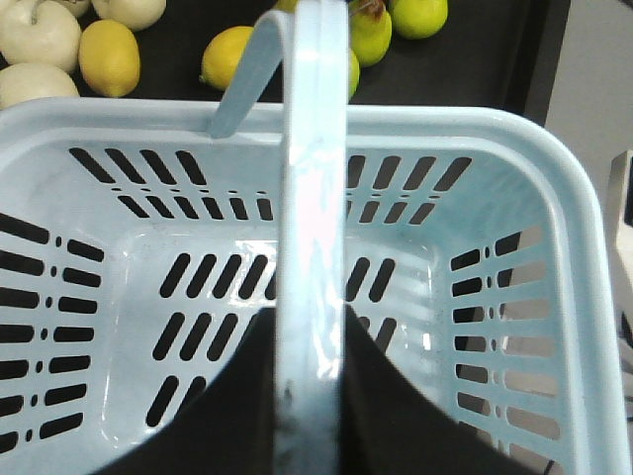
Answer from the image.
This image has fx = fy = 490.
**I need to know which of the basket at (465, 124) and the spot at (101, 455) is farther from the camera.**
The spot at (101, 455).

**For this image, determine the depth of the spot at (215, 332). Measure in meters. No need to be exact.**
0.33 meters.

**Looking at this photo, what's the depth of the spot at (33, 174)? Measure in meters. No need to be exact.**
0.24 meters.

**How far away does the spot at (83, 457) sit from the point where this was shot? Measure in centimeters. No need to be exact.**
29 centimeters.

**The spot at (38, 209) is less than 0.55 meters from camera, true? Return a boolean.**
True

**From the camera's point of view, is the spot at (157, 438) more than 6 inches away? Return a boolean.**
False

